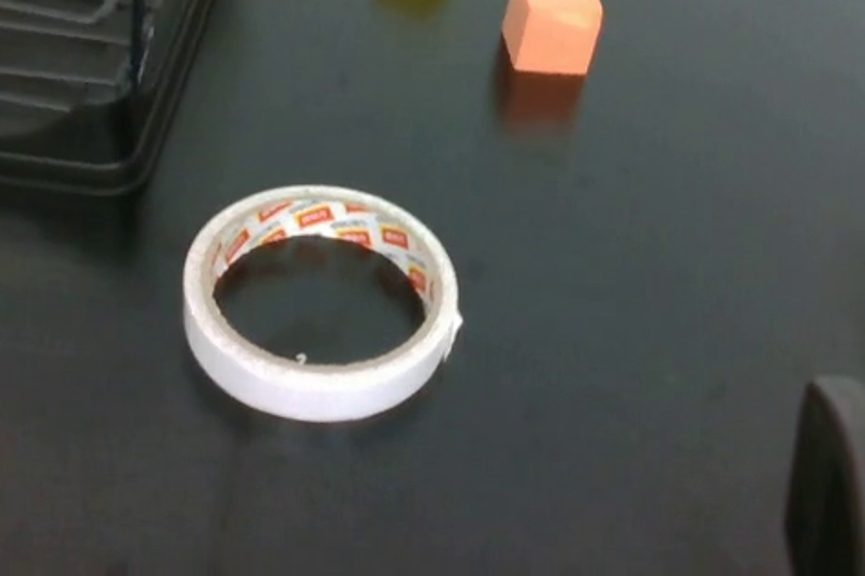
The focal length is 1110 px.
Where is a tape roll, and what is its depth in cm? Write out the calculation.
Location: (288, 388)
Endpoints: (184, 309), (456, 297)
Apparent size = √((456 − 184)² + (309 − 297)²) = 272 px
True size ≈ 9.2 cm
Depth = focal length × true size ÷ apparent size = 1110 × 9.2 ÷ 272 = 37.5 cm
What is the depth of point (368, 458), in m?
0.348
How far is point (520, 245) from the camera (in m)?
0.437
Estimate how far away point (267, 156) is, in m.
0.452
